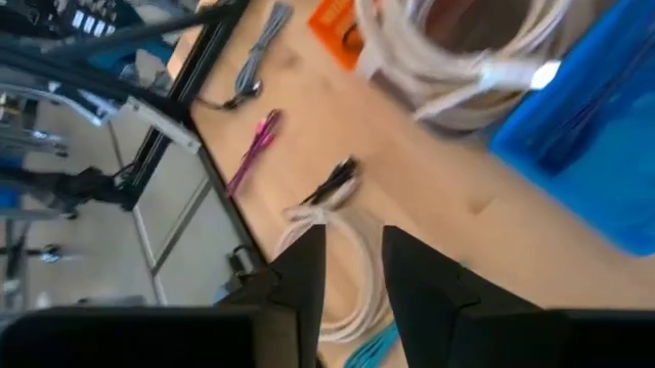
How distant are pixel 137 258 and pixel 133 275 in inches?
5.24

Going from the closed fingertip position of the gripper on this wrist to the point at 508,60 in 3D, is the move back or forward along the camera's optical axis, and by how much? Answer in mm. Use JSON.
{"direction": "forward", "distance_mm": 113}

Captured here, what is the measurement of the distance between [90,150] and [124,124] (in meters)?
0.88

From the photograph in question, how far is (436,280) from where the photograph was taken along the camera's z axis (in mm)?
69

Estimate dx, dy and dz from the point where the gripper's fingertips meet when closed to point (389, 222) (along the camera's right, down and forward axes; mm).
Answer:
(56, 24, 243)

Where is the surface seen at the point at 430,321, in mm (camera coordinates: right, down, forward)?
(22, 30, 71)

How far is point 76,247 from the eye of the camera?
11.246 ft

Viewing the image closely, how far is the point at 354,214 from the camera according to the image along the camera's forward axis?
14.96 inches

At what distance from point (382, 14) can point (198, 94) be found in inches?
19.93

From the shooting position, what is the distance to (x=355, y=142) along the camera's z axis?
397 millimetres

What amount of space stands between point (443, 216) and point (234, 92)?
423mm

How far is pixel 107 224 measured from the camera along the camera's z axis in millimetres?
2995

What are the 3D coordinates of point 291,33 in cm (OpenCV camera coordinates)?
(-5.3, -22.9, 50.8)

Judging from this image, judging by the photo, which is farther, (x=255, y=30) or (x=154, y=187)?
(x=154, y=187)

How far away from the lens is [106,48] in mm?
539

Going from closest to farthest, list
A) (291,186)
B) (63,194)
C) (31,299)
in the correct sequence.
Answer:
(291,186) → (63,194) → (31,299)

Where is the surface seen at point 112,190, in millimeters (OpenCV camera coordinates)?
(-465, 18, 718)

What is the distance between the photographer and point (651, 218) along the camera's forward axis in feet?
0.73

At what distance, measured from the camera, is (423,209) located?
1.085ft

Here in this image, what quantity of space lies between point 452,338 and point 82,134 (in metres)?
4.92

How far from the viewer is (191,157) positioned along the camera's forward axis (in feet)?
2.08

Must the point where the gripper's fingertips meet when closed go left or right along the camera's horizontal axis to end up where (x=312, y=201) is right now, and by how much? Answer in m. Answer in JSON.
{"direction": "left", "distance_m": 0.027}

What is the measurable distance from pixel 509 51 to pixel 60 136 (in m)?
5.79

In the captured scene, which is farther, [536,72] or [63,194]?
[63,194]

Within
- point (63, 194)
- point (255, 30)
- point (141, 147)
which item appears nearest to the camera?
point (255, 30)

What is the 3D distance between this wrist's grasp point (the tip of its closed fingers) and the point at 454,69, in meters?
0.18

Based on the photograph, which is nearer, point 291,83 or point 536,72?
point 536,72
